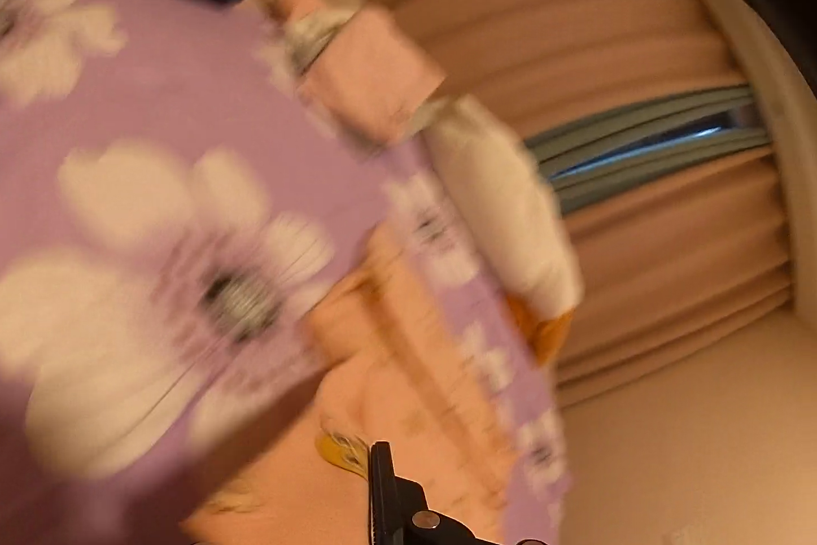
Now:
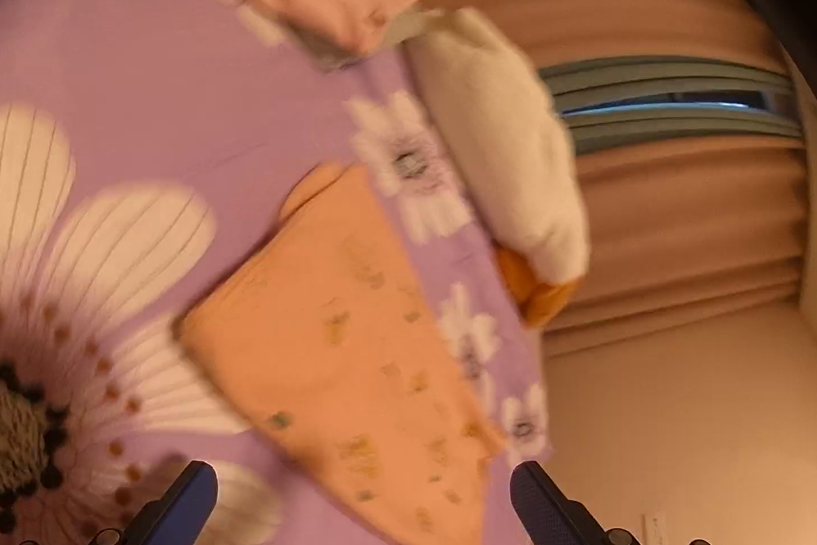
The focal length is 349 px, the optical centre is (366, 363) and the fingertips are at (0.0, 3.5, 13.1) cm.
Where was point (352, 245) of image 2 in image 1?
[391, 301]
